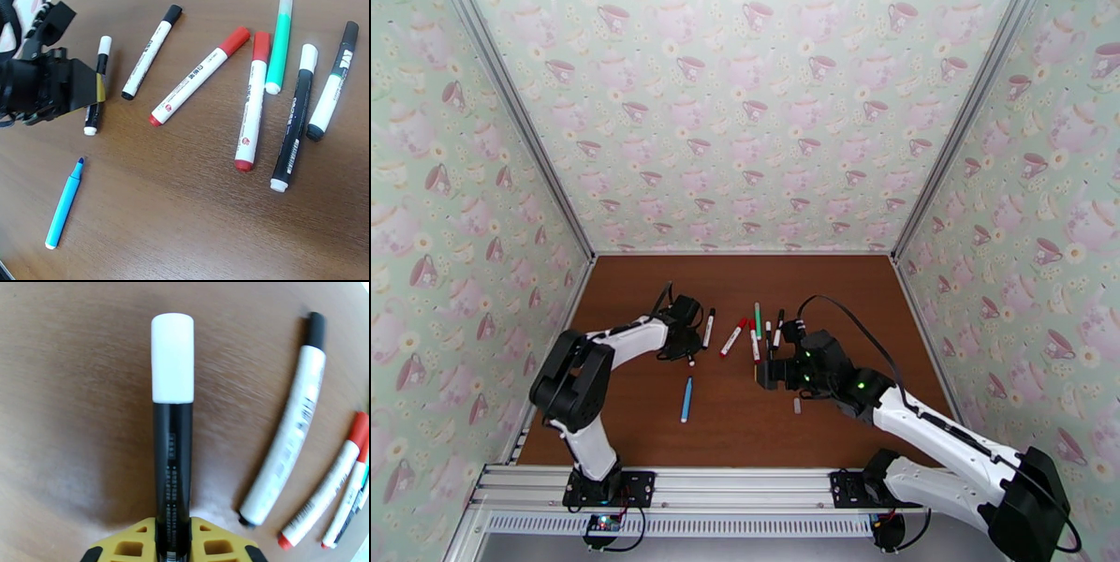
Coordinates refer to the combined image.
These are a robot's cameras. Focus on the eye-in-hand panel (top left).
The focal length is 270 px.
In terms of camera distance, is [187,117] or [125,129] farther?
[125,129]

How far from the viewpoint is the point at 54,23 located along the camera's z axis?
10.13 inches

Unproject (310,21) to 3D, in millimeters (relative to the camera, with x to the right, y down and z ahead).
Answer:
(142, -135, 249)

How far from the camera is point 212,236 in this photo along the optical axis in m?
0.225

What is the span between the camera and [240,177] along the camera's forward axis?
0.763 feet

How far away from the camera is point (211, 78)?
0.277 m

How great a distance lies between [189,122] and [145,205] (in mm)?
94

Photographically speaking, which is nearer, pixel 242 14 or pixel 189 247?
pixel 189 247

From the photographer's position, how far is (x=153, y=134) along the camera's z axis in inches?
11.24

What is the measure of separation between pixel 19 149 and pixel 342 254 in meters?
0.477

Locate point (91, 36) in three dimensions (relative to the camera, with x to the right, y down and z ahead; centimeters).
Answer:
(-14.9, -17.6, 40.6)

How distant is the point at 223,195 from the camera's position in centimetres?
23.4

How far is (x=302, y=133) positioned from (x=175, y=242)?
0.152 meters

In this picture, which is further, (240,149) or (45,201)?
(45,201)

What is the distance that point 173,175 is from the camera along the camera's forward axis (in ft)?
0.854

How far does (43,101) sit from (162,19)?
0.655ft

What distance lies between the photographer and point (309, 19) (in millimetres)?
251

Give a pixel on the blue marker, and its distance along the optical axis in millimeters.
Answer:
[64, 203], 295 millimeters
